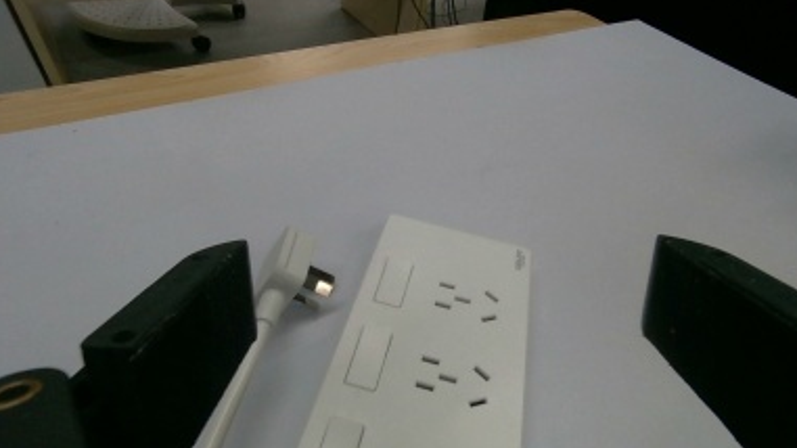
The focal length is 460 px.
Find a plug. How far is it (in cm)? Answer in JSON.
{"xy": [300, 269], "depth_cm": 21.9}
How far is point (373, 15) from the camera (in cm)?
184.4
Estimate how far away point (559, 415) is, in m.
0.22
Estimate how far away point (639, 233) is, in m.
0.32
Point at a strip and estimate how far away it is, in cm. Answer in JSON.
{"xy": [429, 367], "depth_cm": 20.0}
